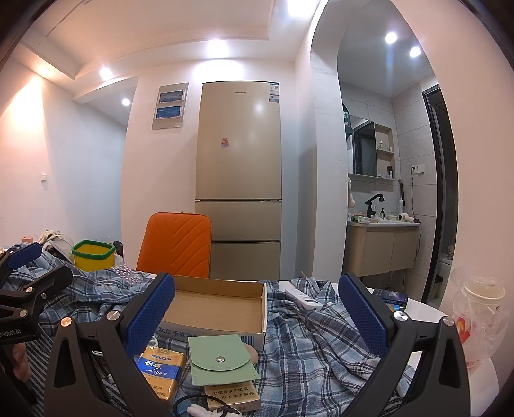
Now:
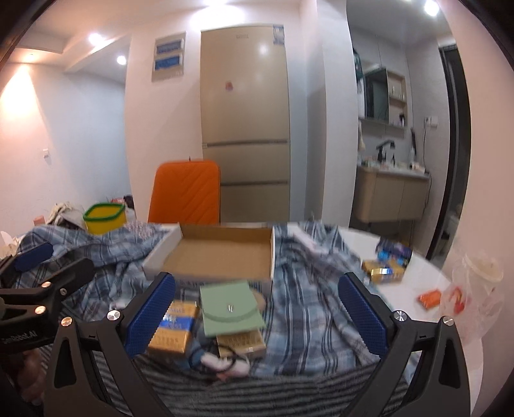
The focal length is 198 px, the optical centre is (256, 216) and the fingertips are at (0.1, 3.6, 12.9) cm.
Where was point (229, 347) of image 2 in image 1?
[219, 399]
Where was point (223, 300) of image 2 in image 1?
[212, 351]
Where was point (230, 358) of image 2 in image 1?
[220, 410]
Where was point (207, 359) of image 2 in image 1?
[194, 410]
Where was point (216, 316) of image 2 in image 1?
[204, 367]
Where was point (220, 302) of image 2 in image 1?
[209, 353]
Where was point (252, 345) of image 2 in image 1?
[244, 397]
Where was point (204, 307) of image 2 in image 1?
[192, 358]
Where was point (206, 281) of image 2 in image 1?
[194, 333]
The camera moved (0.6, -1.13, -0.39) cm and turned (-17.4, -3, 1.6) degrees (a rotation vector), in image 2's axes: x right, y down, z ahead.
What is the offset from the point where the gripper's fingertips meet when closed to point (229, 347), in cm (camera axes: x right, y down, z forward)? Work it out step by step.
Same point in image 1: (219, 399)
Lens distortion: too large to triangulate
Depth by eye ≈ 19.1 cm
Right of the camera ≈ -3.1 cm
Down from the camera ≈ 15.2 cm
From the fingertips = (right, down, depth) - fingertips = (-3.1, 15.2, 19.1) - (0.1, 3.6, 12.9) = (-3.2, 11.6, 6.2) cm
If I closed now, would that point be between the fingertips? no
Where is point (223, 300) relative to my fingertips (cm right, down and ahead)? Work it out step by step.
Same point in image 1: (212, 351)
Lens distortion: too large to triangulate
Depth by eye ≈ 23.6 cm
Right of the camera ≈ -4.3 cm
Down from the camera ≈ 10.9 cm
From the fingertips = (right, down, depth) - fingertips = (-4.3, 10.9, 23.6) - (0.1, 3.6, 12.9) = (-4.4, 7.3, 10.7) cm
If I closed now, would that point be between the fingertips? no
